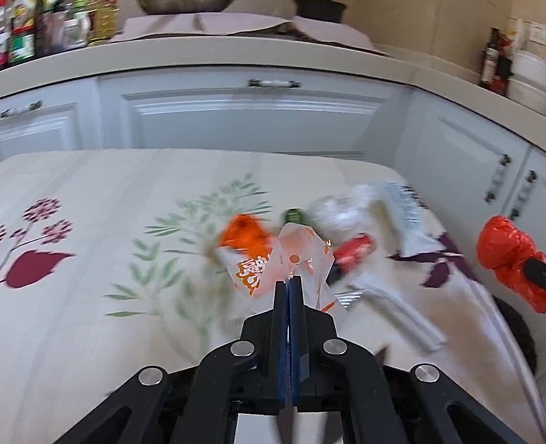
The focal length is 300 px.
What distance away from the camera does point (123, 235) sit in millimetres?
265

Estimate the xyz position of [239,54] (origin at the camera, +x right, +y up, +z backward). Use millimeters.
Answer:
(-72, 343, -533)

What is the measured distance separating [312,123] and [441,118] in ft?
1.121

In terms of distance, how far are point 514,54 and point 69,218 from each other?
122.9 cm

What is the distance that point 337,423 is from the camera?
0.472 ft

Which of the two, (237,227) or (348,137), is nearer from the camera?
(237,227)

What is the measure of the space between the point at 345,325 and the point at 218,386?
0.532 feet

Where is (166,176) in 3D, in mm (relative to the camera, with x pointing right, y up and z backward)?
(-142, 60, -370)

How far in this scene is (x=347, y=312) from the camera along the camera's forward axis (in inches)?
8.46

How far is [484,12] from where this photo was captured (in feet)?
2.098

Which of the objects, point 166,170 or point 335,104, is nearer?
point 166,170

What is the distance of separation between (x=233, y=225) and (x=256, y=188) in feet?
0.426

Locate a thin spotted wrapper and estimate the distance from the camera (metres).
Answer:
(298, 250), 0.143 metres

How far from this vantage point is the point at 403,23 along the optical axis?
0.784 meters

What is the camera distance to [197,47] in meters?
0.500

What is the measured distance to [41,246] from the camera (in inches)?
9.27

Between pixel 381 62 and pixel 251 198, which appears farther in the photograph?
pixel 381 62

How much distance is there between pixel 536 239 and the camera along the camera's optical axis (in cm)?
41.8
